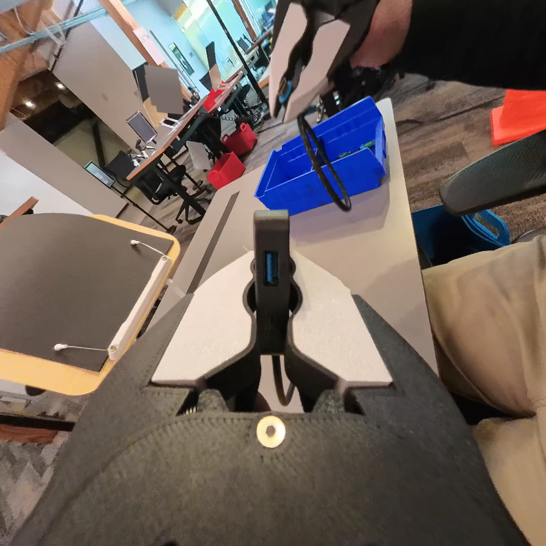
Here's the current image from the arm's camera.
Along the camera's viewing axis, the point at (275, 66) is 0.237 meters out.
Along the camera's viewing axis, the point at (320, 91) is 0.233 meters out.
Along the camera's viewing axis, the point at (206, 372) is 0.064 meters out.
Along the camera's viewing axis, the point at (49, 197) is 3.759 meters out.
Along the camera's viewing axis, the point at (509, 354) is 0.270 meters out.
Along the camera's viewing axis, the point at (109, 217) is 0.525 meters out.
